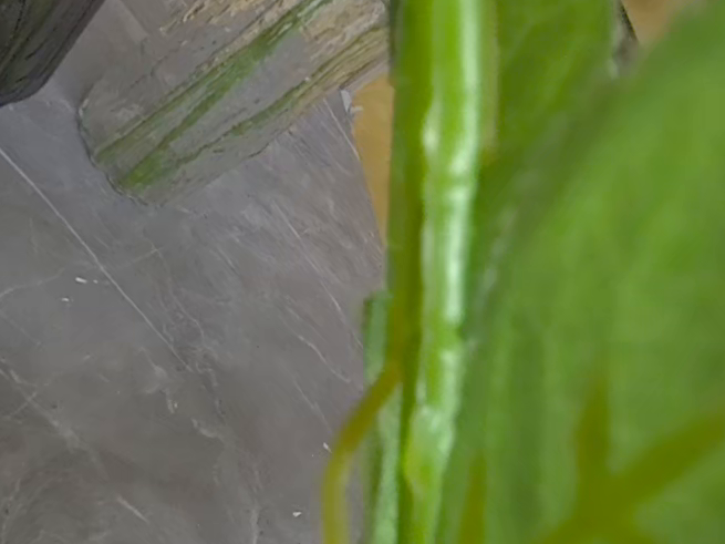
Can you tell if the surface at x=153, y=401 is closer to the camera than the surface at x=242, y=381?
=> Yes.
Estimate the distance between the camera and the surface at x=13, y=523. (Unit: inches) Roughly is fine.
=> 12 inches.
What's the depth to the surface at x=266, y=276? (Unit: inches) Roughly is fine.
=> 22 inches.
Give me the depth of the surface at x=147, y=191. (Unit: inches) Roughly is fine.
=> 18 inches.
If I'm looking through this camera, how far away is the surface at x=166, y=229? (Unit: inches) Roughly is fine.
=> 19 inches.
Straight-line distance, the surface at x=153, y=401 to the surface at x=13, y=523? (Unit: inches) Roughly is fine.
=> 4 inches.
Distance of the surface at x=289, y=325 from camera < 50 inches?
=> Yes.
